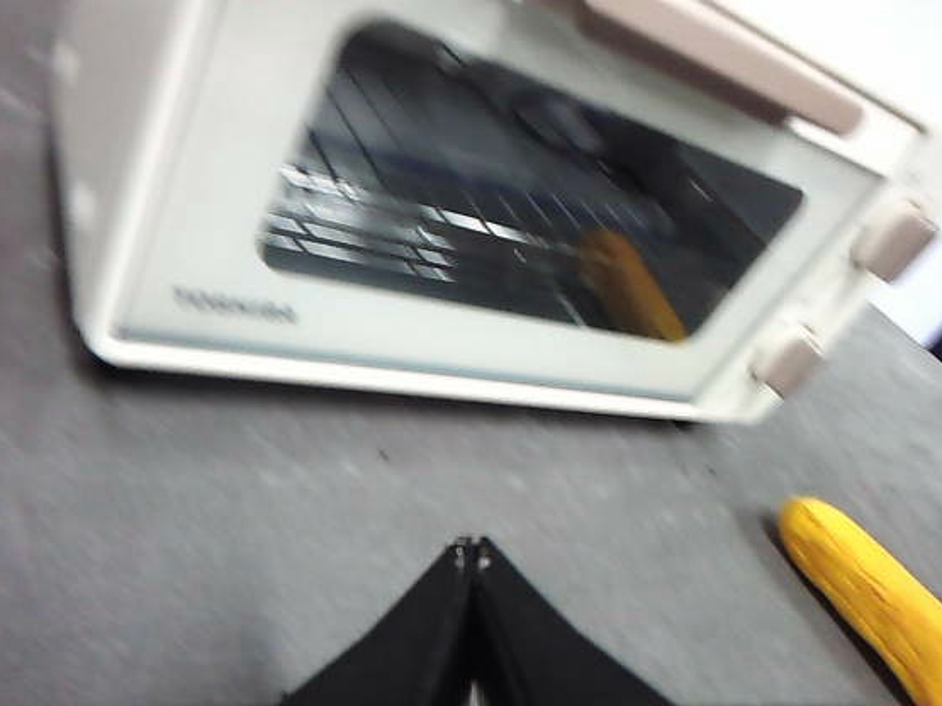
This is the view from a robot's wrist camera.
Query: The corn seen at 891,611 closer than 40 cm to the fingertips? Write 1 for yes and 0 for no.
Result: 1
